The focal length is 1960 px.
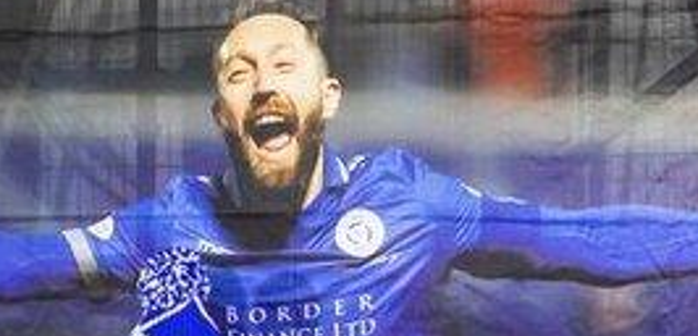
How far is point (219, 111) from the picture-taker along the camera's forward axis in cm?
605

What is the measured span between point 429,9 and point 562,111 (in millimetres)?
508

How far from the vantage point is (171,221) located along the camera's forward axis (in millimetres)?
6102

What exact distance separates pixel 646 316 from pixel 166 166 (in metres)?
1.58

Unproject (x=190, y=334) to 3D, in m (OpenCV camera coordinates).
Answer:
(-0.42, 0.44, 5.13)

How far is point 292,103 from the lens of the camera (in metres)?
5.95

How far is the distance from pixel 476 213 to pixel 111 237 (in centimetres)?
121

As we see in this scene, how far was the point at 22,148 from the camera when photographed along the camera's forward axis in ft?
20.7

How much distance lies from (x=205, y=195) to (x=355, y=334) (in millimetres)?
645

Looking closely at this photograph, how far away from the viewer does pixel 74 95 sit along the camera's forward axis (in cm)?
623

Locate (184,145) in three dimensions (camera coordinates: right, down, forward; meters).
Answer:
(-0.51, -0.07, 6.09)

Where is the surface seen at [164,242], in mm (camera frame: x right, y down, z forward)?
(-574, 232, 6094)

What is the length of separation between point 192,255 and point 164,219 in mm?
229

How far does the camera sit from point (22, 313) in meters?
6.32

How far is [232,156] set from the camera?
603 cm

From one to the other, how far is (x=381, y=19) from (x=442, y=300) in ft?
2.80

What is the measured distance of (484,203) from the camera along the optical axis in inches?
225

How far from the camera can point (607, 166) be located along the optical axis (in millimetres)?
5579
